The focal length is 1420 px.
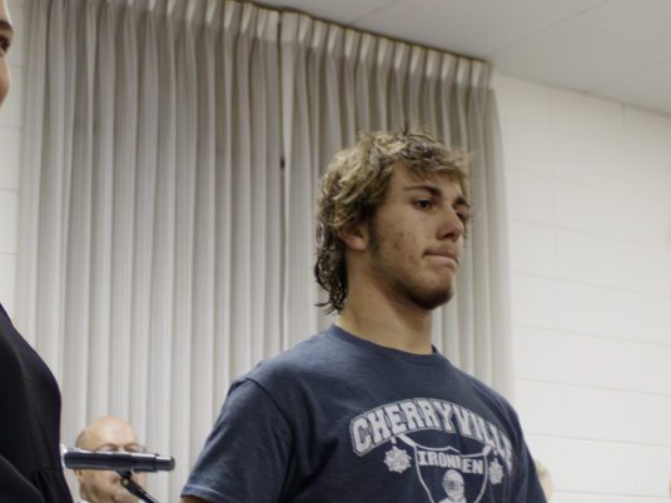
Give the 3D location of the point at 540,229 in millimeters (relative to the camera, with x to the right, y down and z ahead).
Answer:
(870, -93, 6046)

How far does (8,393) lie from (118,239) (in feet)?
12.5

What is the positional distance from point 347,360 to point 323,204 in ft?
1.11

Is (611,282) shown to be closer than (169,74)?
No

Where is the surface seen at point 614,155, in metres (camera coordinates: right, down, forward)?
(1.24, -0.43, 6.35)

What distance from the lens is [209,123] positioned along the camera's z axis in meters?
5.12

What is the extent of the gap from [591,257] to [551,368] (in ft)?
1.86

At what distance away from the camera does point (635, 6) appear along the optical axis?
5307 millimetres

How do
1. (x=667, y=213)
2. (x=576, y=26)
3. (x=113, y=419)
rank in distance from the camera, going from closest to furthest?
(x=113, y=419), (x=576, y=26), (x=667, y=213)

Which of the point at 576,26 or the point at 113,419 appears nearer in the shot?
the point at 113,419

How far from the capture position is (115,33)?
4997 millimetres

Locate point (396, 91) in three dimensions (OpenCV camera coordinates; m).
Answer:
(0.24, -0.63, 5.61)

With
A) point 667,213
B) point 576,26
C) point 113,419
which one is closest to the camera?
point 113,419

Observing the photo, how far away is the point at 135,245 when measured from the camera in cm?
486

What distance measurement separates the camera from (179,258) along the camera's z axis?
4.96m

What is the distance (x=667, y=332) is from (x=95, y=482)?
9.71ft

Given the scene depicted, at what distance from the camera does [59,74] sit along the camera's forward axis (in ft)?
15.7

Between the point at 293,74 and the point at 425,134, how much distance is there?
10.8 feet

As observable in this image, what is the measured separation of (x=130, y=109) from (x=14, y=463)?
400 cm

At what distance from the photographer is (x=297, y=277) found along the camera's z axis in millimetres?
5154

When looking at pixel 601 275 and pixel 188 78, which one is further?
pixel 601 275

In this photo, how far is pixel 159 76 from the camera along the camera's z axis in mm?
5075

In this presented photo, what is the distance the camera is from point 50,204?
4657 mm
